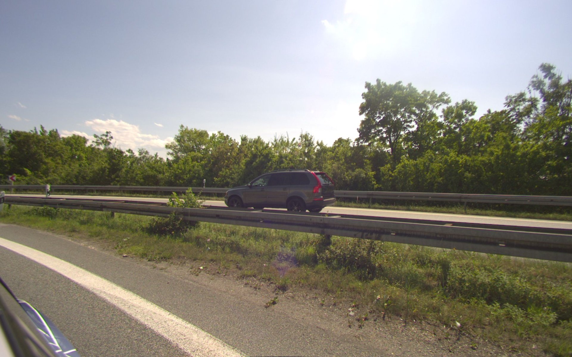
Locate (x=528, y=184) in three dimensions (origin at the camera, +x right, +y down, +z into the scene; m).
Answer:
(10.30, 0.30, 12.40)

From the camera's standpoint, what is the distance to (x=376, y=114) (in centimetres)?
2269

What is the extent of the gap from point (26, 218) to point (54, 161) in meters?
27.2

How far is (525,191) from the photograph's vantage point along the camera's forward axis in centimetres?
1248

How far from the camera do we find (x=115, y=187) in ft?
79.7

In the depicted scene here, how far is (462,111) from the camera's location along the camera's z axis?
58.9 feet

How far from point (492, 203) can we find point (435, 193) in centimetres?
291

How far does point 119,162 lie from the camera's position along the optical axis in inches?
1104

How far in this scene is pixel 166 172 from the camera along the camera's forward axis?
89.0 ft

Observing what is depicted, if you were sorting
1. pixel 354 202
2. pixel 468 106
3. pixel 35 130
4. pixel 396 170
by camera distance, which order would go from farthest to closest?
pixel 35 130, pixel 468 106, pixel 396 170, pixel 354 202

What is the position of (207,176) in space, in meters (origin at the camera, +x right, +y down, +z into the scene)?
(-6.03, -0.09, 24.13)

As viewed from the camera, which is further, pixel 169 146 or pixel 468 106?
pixel 169 146

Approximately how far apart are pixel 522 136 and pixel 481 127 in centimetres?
236

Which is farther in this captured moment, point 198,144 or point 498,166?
point 198,144

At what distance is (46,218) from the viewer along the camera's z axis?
10422 mm

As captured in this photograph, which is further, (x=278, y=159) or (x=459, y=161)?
(x=278, y=159)

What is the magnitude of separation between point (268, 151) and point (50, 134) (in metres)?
33.4

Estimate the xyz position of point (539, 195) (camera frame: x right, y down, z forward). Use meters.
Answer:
(10.89, 0.73, 12.54)

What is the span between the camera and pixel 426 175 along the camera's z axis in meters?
15.4

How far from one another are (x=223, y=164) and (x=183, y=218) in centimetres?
1778

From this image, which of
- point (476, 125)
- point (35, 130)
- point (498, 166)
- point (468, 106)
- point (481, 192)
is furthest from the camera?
point (35, 130)

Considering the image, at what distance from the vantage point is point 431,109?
21383 millimetres

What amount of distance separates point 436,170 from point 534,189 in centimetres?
394
